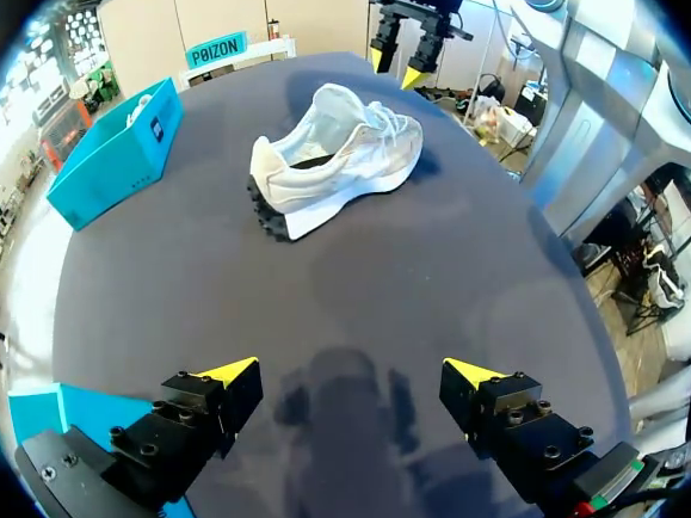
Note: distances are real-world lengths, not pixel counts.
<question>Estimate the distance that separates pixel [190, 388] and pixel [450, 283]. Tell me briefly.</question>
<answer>Roughly 27.8 cm in a straight line.</answer>
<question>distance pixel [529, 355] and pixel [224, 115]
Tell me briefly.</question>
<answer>Roughly 76.4 cm in a straight line.</answer>
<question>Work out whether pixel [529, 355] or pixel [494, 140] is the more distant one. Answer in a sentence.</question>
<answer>That would be pixel [494, 140].</answer>
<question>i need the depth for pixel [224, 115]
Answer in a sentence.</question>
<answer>Pixel [224, 115] sits about 50.9 cm away.</answer>
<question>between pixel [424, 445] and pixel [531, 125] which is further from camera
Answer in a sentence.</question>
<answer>Pixel [531, 125] is the farther one.</answer>
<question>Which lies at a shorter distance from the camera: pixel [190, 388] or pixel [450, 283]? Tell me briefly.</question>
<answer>Should be pixel [190, 388].</answer>
